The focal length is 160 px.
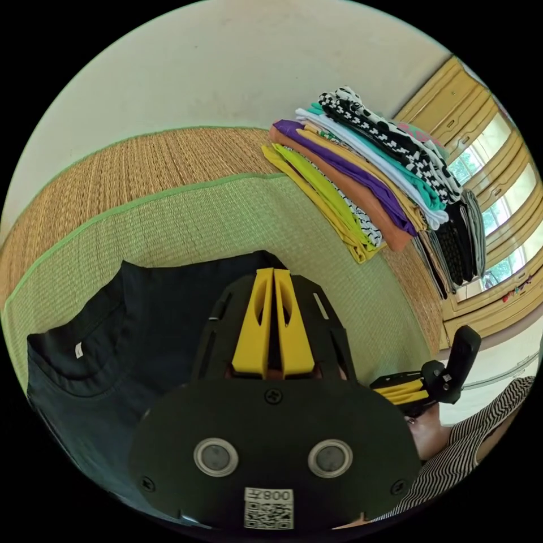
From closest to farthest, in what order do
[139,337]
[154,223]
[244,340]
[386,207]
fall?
[244,340], [139,337], [154,223], [386,207]

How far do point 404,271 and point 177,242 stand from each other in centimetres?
58.7

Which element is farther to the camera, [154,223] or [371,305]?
[371,305]

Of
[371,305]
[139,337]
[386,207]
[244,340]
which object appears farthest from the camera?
[371,305]

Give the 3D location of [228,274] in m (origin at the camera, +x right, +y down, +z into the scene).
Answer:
(-0.055, -0.003, 0.189)

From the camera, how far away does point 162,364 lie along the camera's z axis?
0.12 meters

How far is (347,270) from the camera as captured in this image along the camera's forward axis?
0.931 ft

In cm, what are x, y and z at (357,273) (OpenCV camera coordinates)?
(16.6, -0.7, 29.4)

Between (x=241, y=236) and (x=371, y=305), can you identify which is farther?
(x=371, y=305)

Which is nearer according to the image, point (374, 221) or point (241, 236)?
point (241, 236)

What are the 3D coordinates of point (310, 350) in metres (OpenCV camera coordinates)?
(0.017, 0.034, 0.068)

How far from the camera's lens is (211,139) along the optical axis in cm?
29.1

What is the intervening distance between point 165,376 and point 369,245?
383 millimetres

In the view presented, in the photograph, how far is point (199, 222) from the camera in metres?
0.21

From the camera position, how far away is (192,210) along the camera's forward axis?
20.8 cm

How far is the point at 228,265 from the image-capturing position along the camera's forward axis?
0.635 ft

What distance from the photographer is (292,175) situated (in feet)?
1.07

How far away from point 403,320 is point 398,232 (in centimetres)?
22.8

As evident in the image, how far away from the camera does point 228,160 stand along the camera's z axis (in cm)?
28.1

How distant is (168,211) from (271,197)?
17.8 cm

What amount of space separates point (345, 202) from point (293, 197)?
11.9 centimetres

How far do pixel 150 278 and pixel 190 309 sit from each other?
2.25 inches

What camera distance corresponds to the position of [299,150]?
0.30 metres
